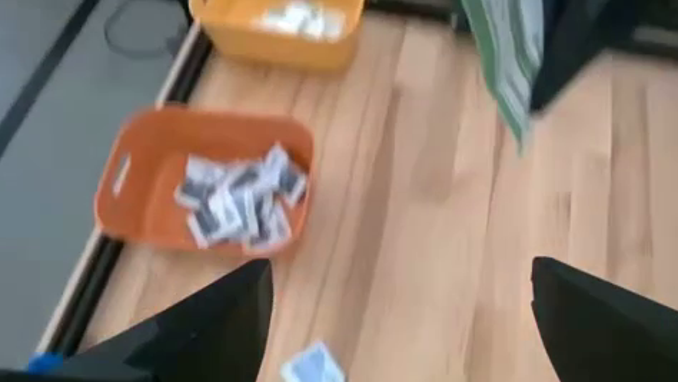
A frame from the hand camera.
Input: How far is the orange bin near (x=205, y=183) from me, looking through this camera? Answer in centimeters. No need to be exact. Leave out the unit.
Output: 53
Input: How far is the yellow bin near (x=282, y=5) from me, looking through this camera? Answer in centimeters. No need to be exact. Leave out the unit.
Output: 65
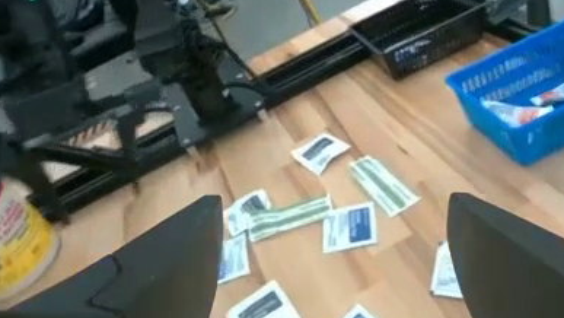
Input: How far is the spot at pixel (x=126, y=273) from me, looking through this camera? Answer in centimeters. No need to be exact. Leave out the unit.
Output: 7
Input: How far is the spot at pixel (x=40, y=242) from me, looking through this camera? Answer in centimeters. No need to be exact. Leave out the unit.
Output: 56
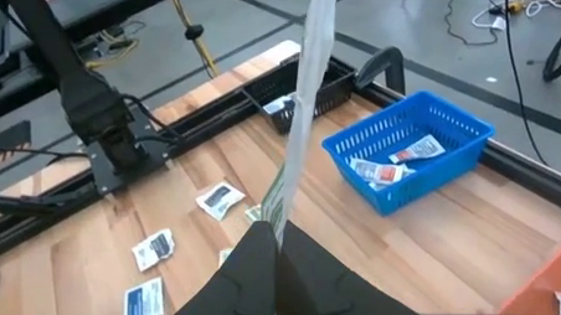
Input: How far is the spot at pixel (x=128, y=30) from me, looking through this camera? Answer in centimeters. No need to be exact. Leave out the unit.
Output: 378
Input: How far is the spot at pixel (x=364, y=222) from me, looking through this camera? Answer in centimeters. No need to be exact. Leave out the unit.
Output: 47
